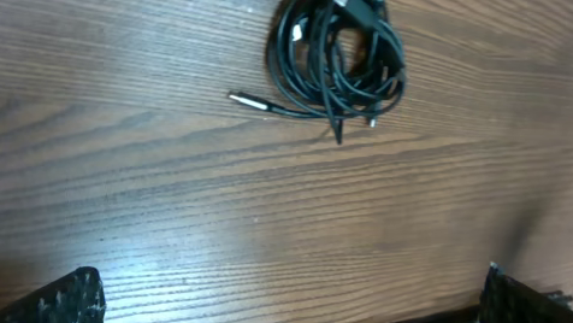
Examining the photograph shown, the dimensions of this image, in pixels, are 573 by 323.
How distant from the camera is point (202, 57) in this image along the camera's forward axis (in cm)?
27.5

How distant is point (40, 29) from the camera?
0.770 feet

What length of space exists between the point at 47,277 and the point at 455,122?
1.219 ft

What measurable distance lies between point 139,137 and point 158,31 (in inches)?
2.86

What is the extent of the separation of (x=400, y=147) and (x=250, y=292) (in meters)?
0.19

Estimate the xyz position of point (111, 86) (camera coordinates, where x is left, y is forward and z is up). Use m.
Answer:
(0.114, 0.257, 0.049)

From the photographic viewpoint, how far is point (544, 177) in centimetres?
46.8

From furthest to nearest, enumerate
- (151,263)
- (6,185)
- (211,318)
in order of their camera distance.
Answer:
(211,318) → (151,263) → (6,185)

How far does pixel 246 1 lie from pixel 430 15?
172 millimetres

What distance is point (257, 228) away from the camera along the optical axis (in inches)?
12.85

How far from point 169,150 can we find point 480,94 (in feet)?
1.01

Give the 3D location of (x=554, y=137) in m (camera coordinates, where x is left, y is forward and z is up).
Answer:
(-0.322, 0.457, 0.028)

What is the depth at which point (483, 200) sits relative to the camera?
1.417 ft

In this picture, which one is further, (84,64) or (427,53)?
(427,53)

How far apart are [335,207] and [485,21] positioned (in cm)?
23.4

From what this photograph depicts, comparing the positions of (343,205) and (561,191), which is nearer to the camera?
(343,205)

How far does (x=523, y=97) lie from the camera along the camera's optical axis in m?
0.42

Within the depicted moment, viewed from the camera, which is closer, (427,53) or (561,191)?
(427,53)

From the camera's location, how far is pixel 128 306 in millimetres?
299

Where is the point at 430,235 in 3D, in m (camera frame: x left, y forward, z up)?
(-0.152, 0.411, -0.078)

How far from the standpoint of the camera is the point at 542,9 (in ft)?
1.30

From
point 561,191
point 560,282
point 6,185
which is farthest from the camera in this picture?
point 560,282

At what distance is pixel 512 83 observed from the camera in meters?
0.41
